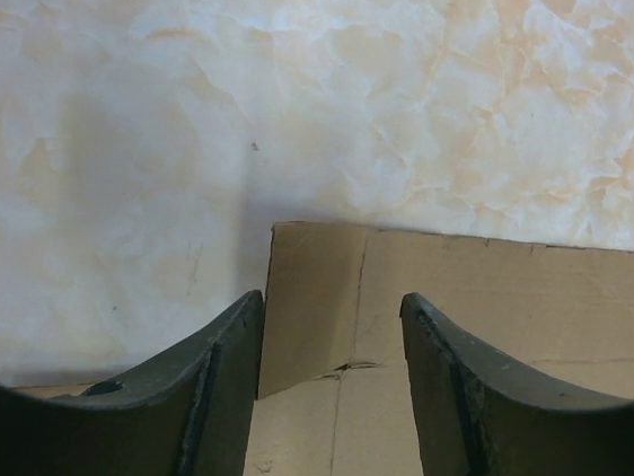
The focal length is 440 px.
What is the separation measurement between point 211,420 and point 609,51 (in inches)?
10.21

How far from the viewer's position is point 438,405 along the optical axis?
0.321ft

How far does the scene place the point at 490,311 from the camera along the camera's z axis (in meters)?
0.209

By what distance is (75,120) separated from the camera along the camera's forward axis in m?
0.154

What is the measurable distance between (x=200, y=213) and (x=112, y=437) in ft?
0.404

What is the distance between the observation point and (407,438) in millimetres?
199

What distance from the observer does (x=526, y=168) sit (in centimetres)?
21.2

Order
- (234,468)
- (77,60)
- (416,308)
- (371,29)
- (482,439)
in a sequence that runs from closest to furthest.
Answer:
(482,439) → (234,468) → (416,308) → (77,60) → (371,29)

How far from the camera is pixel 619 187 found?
0.232 meters

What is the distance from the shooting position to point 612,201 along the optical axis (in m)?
0.230

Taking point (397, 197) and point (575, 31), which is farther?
point (575, 31)

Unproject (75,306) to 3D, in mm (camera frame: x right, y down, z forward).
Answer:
(-85, 24, 156)

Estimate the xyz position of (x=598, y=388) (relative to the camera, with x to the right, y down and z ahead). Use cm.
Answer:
(15.6, 8.3, 23.3)

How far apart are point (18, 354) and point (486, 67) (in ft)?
0.730

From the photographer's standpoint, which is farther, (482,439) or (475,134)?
(475,134)

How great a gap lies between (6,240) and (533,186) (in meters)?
0.222

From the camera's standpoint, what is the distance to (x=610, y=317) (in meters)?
0.234

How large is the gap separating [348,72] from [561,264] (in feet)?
0.475

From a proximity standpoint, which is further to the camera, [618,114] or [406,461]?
[618,114]

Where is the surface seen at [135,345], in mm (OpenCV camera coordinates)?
(-66, 40, 163)

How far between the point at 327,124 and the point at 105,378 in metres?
0.128

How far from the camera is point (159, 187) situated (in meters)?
0.163

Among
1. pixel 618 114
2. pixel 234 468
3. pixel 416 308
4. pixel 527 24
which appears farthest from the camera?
pixel 618 114
